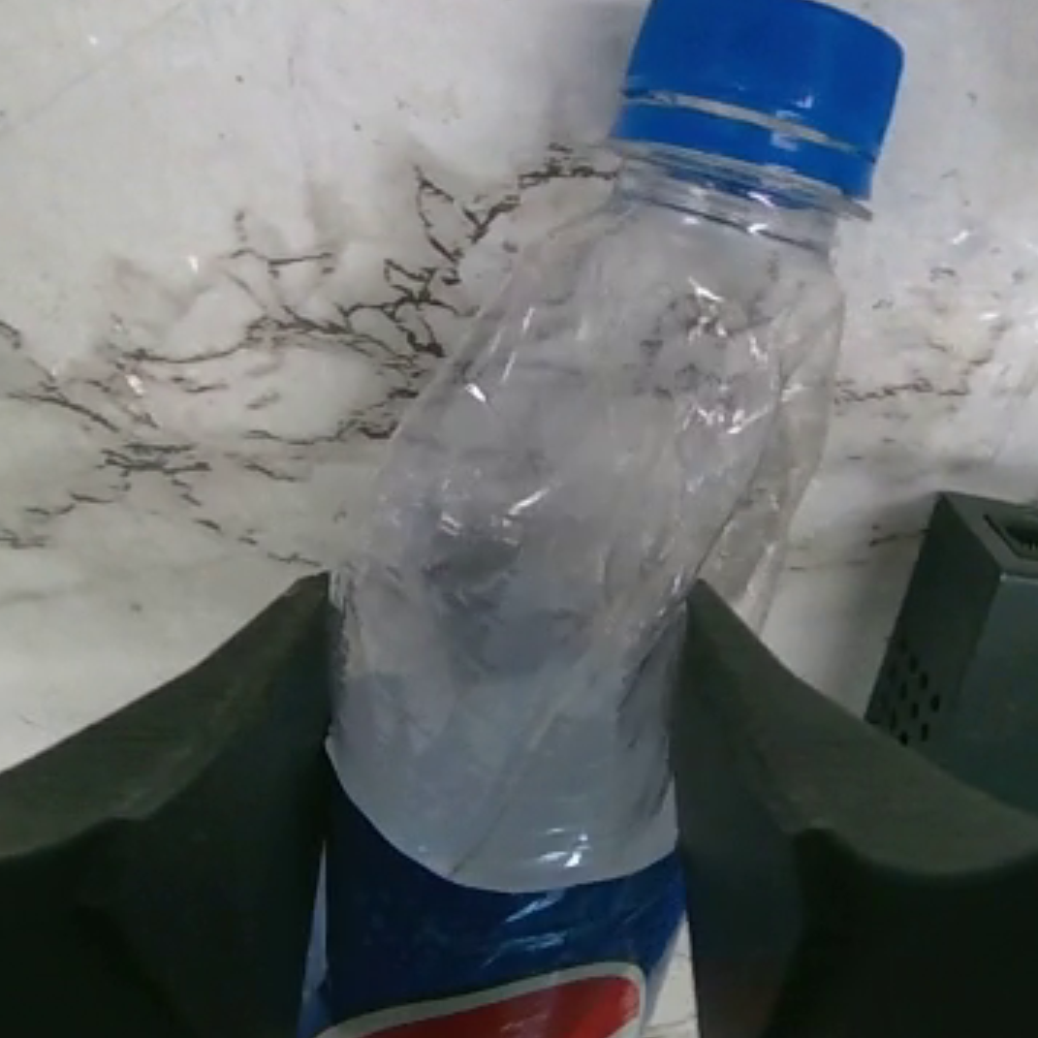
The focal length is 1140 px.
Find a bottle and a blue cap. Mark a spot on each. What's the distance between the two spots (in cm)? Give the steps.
Bottle: pixel (614, 443), depth: about 12.8 cm
Blue cap: pixel (751, 74), depth: about 11.9 cm
Difference in the image plane: about 4.1 cm
Depth difference = 12.8 - 11.9 = 0.9 cm
Straight-line distance = sqrt(difference in the image plane^2 + depth difference^2) = sqrt(4.1^2 + 0.9^2) = 4.2 cm
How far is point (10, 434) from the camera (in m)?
0.162
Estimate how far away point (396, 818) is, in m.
0.129
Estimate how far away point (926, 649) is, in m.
0.161
